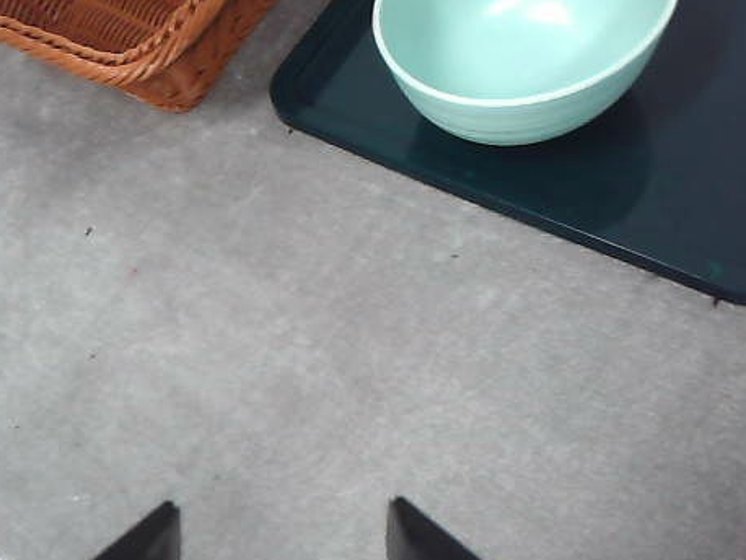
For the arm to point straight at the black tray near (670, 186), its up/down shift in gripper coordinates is 0.9 inches up.
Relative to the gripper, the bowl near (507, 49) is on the right.
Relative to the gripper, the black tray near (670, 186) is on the right.
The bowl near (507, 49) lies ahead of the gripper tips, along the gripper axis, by 11.1 inches.
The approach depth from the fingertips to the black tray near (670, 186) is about 8.2 inches.
